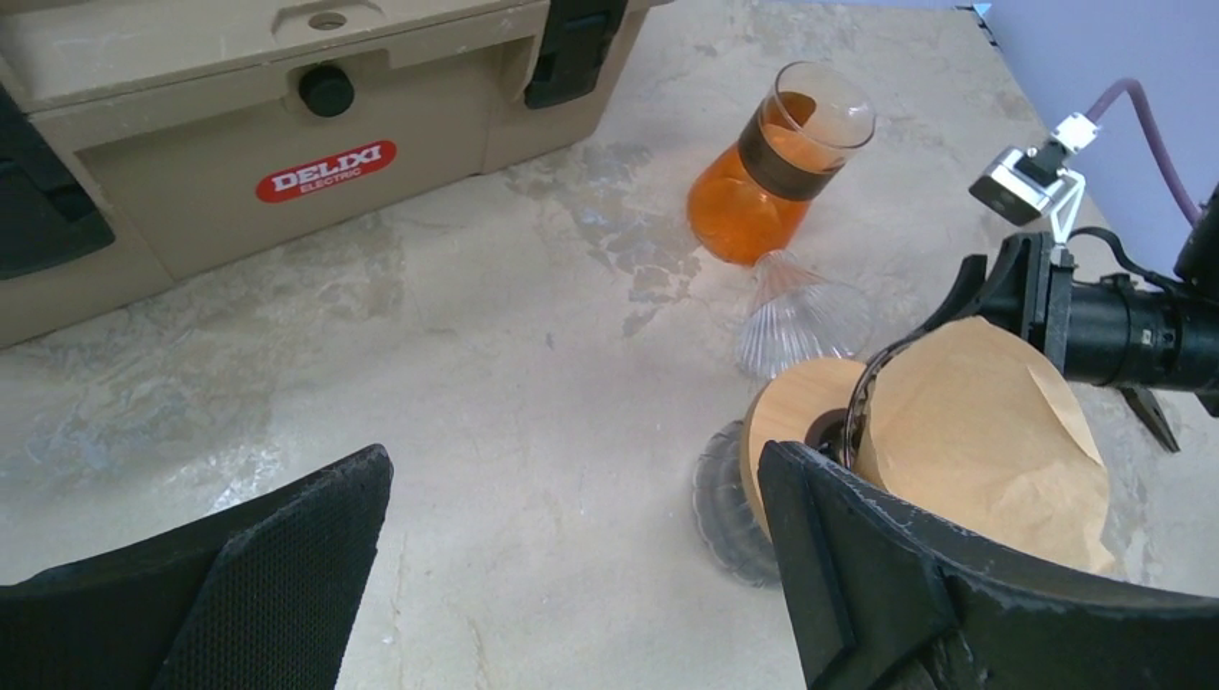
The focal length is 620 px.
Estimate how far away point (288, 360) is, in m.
0.355
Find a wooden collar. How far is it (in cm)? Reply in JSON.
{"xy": [788, 419], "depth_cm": 31.2}
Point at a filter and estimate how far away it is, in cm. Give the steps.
Location: (992, 431)
Edge pixels: (877, 379), (1107, 484)
Span in pixels = √((1107 - 877)² + (484 - 379)²) = 253 px
Physical span ≈ 9.5 cm
Distance from the camera = focal length · physical span / span in pixels = 620 · 9.5 / 253 = 23.3 cm
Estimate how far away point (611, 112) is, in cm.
50.9
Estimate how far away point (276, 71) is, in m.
0.235
